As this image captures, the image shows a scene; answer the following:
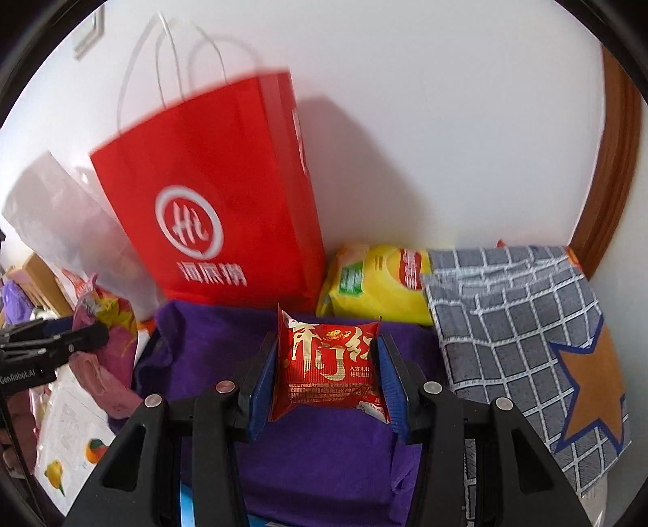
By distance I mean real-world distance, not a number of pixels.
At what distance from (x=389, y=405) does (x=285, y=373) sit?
44mm

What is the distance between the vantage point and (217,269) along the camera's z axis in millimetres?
251

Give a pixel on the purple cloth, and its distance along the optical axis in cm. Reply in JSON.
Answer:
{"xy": [324, 458], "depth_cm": 18.3}

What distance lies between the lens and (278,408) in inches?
3.74

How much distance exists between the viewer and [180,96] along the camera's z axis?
208mm

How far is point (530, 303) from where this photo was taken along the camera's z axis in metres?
0.227

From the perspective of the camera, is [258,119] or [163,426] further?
[258,119]

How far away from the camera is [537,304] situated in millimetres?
222

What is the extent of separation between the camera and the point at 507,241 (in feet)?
1.039

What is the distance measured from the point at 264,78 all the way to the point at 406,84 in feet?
0.539

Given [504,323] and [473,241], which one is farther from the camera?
[473,241]

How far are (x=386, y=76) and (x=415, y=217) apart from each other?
183 mm

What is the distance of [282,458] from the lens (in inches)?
7.29

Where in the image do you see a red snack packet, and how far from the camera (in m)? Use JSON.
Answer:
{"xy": [328, 369], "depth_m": 0.099}

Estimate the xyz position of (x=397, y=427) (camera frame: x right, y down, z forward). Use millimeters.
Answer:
(23, 50, 70)

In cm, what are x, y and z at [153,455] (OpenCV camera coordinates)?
(-4.6, 4.7, 4.0)

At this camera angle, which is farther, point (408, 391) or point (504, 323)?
point (504, 323)

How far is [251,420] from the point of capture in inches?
2.55

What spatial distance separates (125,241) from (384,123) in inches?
15.06
